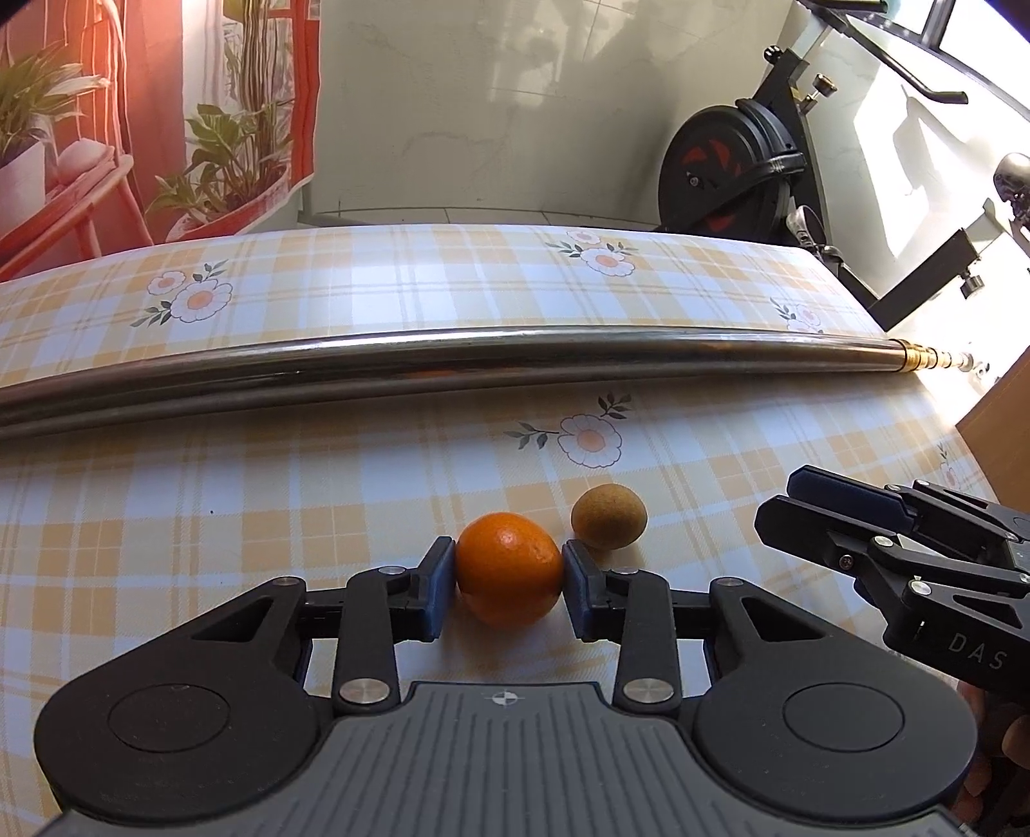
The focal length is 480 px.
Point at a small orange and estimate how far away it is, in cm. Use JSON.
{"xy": [509, 568], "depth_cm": 13.1}
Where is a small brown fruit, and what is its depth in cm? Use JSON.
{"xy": [609, 516], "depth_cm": 17.2}
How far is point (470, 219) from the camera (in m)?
1.250
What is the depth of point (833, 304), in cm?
37.7
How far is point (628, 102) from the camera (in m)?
1.096
